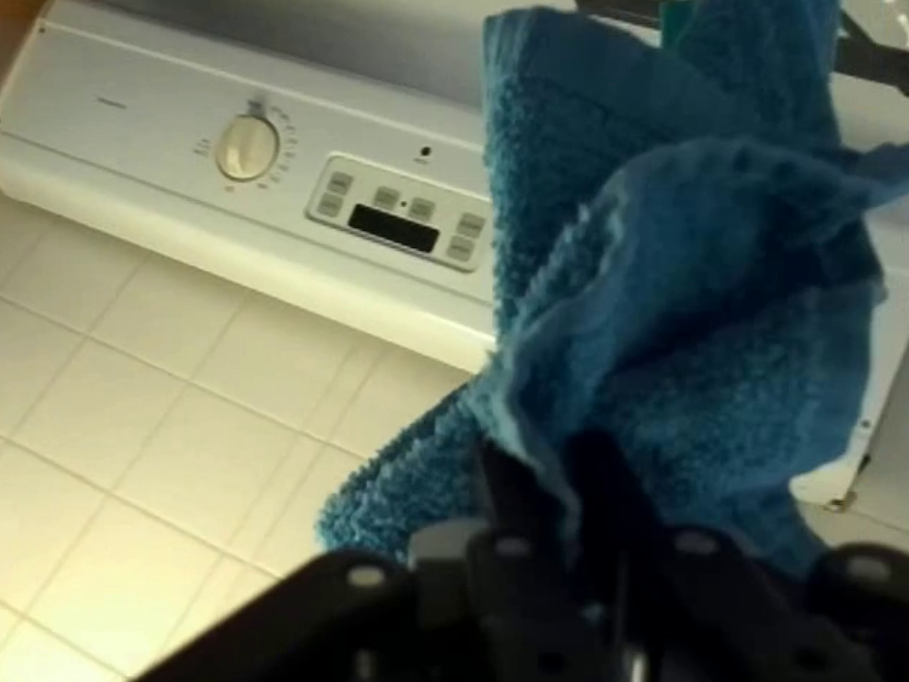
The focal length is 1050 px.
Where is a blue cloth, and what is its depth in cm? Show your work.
Pixel: (697, 284)
Endpoints: (487, 168), (882, 297)
Size in the image = √((882 − 487)² + (297 − 168)²) = 416 px
True size ≈ 6.4 cm
Distance from the camera = focal length × true size ÷ size in the image = 1050 × 6.4 ÷ 416 = 16.2 cm
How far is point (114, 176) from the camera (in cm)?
86.9
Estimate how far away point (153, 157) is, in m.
0.862
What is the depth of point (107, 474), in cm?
86.6
